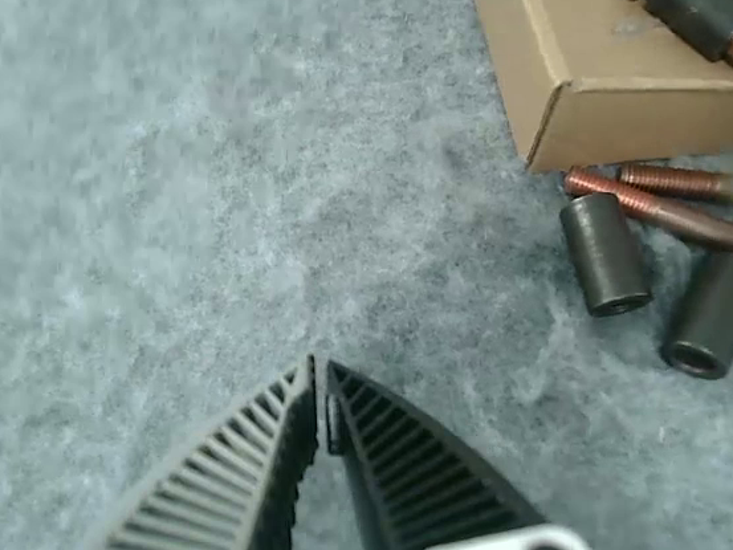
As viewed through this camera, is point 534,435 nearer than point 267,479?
No

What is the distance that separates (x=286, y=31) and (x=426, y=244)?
0.282 ft

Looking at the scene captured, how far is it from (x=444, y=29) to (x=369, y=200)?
0.228 ft

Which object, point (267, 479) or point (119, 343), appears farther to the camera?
point (119, 343)

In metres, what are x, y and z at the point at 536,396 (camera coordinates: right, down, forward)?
(0.043, 0.031, 0.151)

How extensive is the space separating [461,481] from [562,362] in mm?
73

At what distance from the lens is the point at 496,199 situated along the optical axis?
0.562 feet

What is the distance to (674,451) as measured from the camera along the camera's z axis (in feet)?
0.474

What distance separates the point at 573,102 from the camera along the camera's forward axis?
0.494 ft

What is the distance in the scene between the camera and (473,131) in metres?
0.181

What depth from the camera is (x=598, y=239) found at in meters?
0.158

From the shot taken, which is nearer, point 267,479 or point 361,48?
point 267,479

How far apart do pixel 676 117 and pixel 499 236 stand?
0.184 feet

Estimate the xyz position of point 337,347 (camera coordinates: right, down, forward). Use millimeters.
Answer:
(-8, 19, 156)

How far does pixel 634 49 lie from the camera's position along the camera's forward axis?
19.1 cm

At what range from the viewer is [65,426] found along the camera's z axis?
0.511 feet

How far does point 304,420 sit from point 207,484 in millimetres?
26

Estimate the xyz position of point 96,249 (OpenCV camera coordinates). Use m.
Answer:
(-0.077, -0.007, 0.172)

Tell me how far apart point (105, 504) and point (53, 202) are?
0.287 ft

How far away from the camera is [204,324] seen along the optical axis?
0.161m

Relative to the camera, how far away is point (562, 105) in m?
0.151
